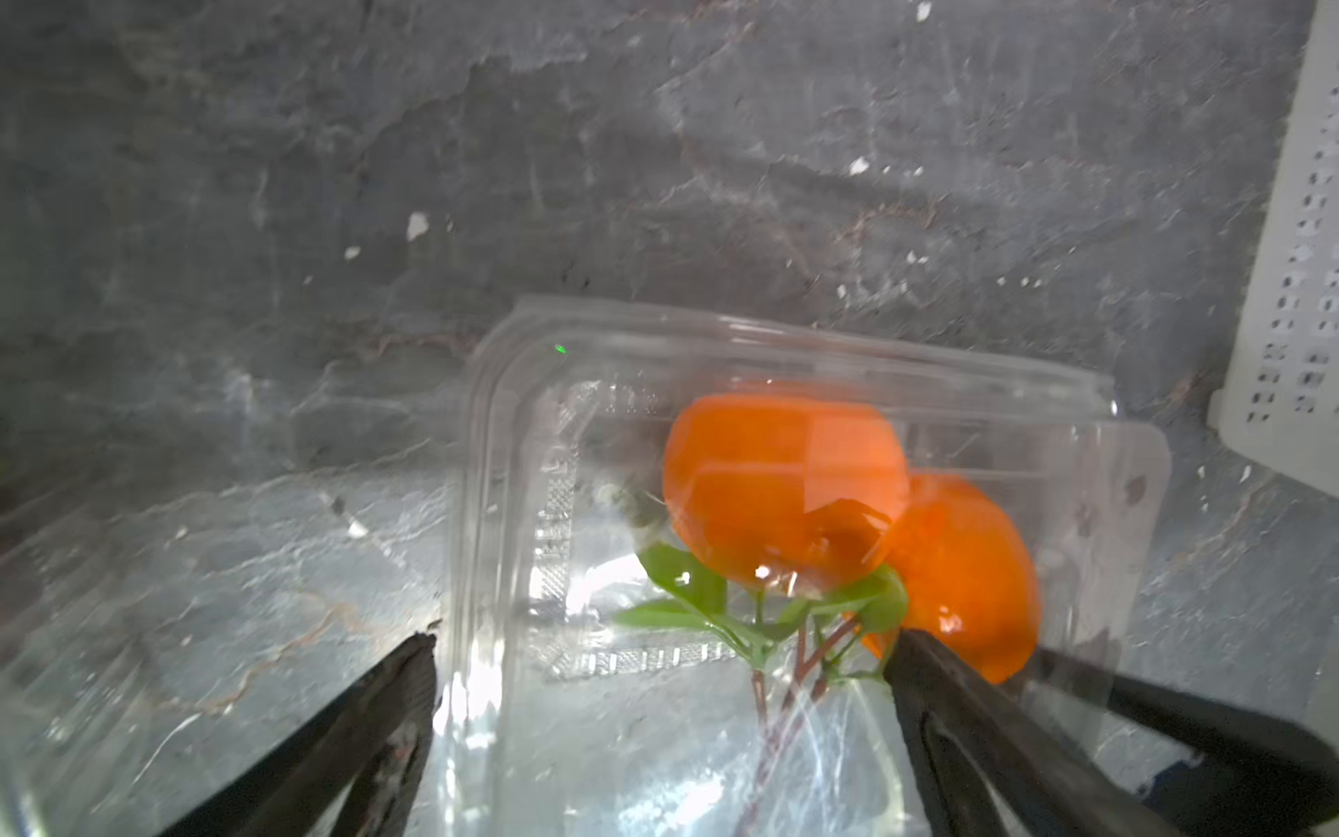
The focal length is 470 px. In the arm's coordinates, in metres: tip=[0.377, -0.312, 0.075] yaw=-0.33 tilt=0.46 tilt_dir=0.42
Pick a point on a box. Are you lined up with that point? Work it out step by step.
Box: pixel (523, 434)
Spot straight below the gripper: (604, 538)
Offset right in the image ≈ -0.023 m
Offset up in the image ≈ 0.034 m
Image right, in the arm's axes = (cos(yaw), sin(yaw)) = (cos(-0.33), sin(-0.33)) = (0.946, -0.324)
Image up, in the arm's axes = (-sin(yaw), cos(yaw)) = (0.324, 0.946)
Move = offset right × image right + offset up × image up = -0.023 × (0.946, -0.324) + 0.034 × (0.324, 0.946) = (-0.011, 0.040) m
Goal = tip + move = (0.377, -0.312) + (-0.011, 0.040) = (0.366, -0.272) m
Distance to move = √((-0.011)² + 0.040²) = 0.041 m
Lined up (within 0.02 m)? 0.041 ≥ 0.02, so no
